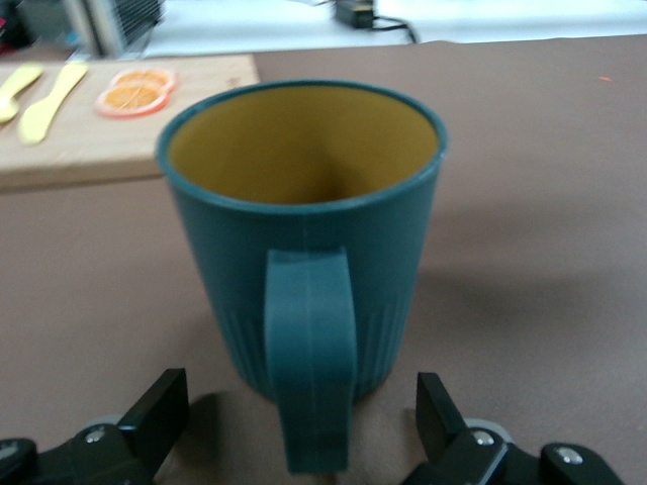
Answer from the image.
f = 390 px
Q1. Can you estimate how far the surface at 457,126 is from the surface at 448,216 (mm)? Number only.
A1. 142

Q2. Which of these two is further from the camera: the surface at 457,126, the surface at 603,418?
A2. surface at 457,126

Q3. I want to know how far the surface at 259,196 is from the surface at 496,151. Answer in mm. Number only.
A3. 233

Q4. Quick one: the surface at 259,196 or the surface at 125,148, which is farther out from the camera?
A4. surface at 125,148

